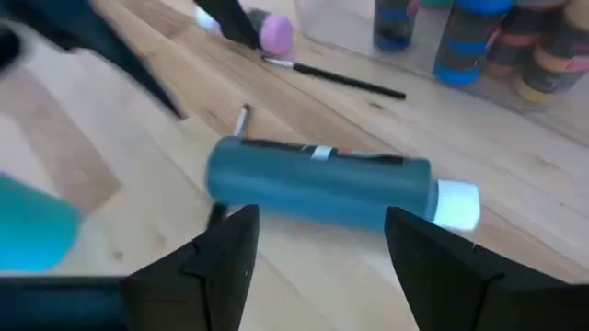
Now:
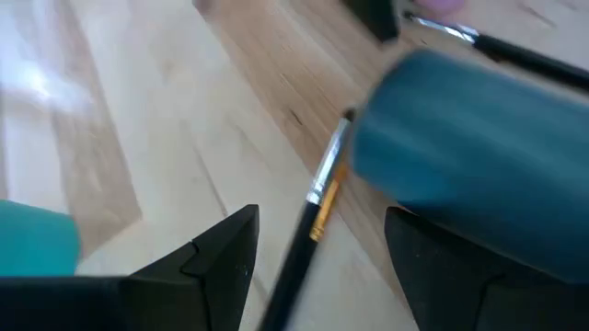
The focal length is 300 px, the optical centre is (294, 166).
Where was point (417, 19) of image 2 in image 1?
[266, 59]
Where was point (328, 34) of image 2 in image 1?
[223, 71]
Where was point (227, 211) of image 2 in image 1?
[180, 169]
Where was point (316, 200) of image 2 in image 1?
hidden
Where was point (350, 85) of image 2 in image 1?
[238, 94]
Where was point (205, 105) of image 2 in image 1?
[156, 118]
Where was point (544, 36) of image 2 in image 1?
[321, 61]
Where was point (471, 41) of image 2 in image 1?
[293, 66]
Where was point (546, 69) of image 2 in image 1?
[322, 74]
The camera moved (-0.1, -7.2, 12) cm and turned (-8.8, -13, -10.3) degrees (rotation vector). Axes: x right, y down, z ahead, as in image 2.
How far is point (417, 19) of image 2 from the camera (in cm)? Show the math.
In image 1: (266, 59)
Lens distortion: small
Corrected for the turn = (266, 59) rotated by (8.8, 13, 10.3) degrees = (360, 5)
Shift in x = 360 − 417 = -57 px
Pixels from centre = 360 − 294 = 66 px
Depth = (focal length × move right − pixels from centre × move ahead) ÷ shift = (300 × (-0.1) − 66 × 12) ÷ (-57) = (-30 − 792) ÷ (-57) = -822 ÷ (-57) = 14.4 cm
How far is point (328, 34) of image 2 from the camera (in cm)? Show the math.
In image 1: (223, 71)
Lens distortion: small
Corrected for the turn = (223, 71) rotated by (8.8, 13, 10.3) degrees = (313, 14)
Shift in y = 14 − 34 = -20 px
Pixels from centre = 14 − 166 = -152 px
Depth = (focal length × move down − pixels from centre × move ahead) ÷ shift = (300 × (-7.2) − (-152) × 12) ÷ (-20) = (-2160 − (-1824)) ÷ (-20) = -336 ÷ (-20) = 16.8 cm
